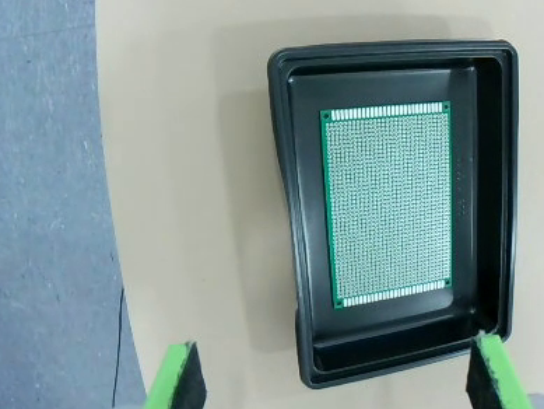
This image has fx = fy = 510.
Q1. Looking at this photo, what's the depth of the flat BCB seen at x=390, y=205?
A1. 11.4in

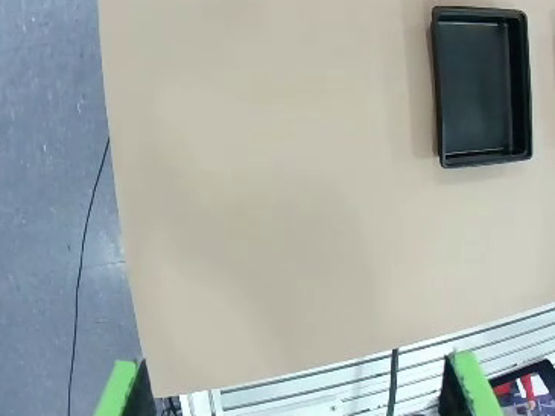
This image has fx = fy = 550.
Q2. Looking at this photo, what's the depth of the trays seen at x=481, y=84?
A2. 25.2in

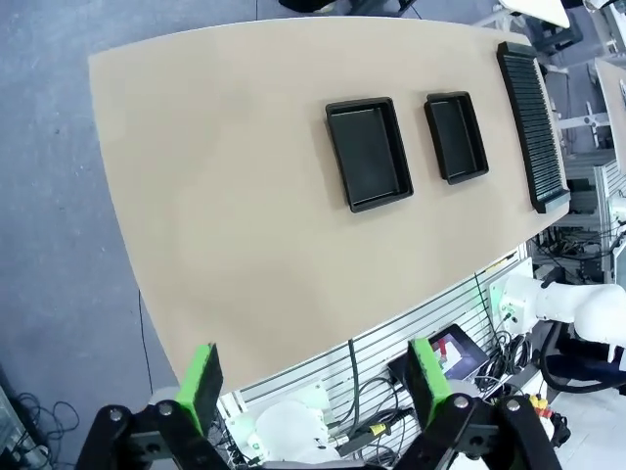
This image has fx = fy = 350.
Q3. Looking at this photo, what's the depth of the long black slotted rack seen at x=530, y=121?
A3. 31.8in

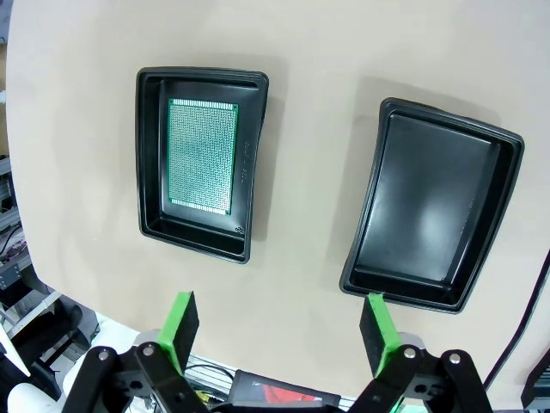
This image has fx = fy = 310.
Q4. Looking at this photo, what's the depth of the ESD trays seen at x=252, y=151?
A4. 10.6in

